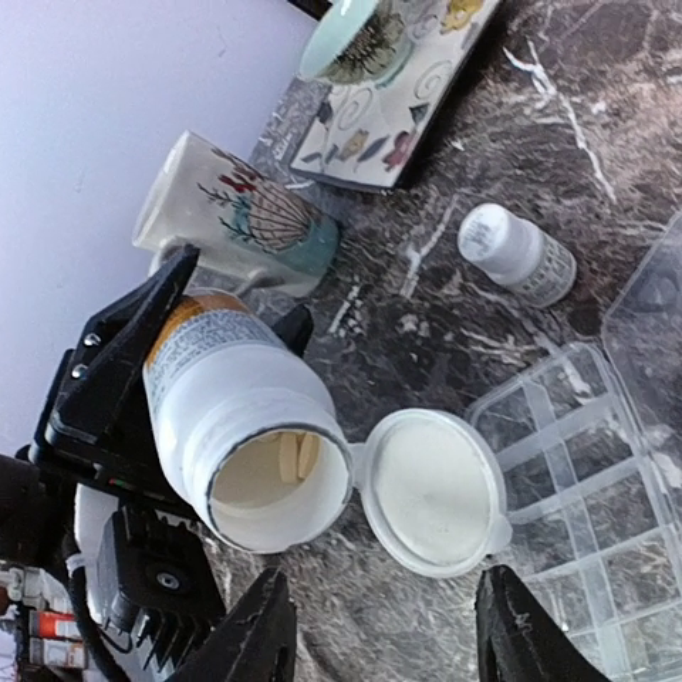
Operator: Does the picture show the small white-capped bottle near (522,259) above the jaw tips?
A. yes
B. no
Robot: A.
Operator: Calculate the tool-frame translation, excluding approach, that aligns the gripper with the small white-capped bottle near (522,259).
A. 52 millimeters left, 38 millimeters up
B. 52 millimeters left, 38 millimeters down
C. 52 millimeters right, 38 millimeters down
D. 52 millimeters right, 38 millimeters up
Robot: D.
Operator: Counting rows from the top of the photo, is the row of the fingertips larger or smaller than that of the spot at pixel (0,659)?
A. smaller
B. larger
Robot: A.
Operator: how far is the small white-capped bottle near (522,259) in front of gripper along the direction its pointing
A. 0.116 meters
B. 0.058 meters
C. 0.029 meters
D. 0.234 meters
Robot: A.
